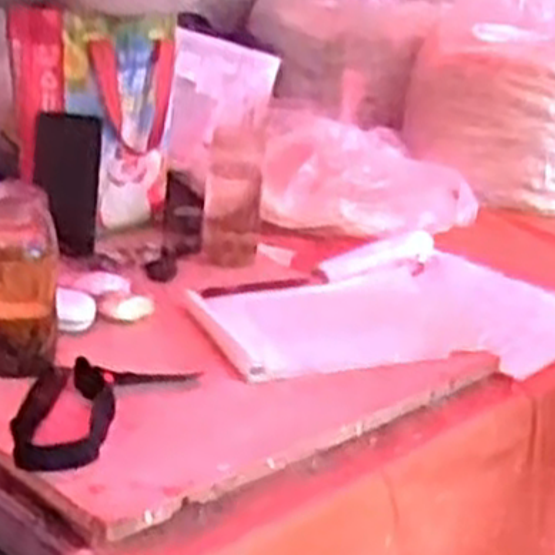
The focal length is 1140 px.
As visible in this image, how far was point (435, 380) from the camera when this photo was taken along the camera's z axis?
117.7 cm

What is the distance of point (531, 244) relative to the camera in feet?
5.313

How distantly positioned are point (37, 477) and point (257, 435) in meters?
0.204

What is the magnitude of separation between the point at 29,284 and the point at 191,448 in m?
0.235

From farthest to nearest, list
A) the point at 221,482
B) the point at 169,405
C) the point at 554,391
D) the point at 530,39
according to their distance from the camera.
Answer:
the point at 530,39 → the point at 554,391 → the point at 169,405 → the point at 221,482

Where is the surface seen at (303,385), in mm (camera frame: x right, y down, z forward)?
(25, 106, 1114)

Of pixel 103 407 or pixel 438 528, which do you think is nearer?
pixel 103 407

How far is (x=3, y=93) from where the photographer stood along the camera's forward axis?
1.549 m

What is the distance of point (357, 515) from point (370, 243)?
1.792 ft

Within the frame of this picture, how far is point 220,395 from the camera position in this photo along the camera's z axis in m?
1.085

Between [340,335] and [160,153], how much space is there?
0.345 meters

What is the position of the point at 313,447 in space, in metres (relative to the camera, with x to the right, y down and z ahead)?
(0.033, 0.156, 1.043)

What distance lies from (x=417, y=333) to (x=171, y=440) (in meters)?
0.454

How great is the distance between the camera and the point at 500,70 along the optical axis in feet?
5.480

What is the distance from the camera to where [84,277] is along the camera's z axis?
126.9cm

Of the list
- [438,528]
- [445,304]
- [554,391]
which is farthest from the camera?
[445,304]

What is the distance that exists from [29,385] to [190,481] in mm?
220

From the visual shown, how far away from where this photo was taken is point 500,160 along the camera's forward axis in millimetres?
1710

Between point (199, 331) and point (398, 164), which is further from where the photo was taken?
point (398, 164)

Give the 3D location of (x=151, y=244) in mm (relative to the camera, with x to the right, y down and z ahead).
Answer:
(-152, -40, 1382)

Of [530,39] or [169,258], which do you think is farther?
[530,39]

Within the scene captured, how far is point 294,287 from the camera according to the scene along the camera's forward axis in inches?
52.57

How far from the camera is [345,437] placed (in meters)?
1.070
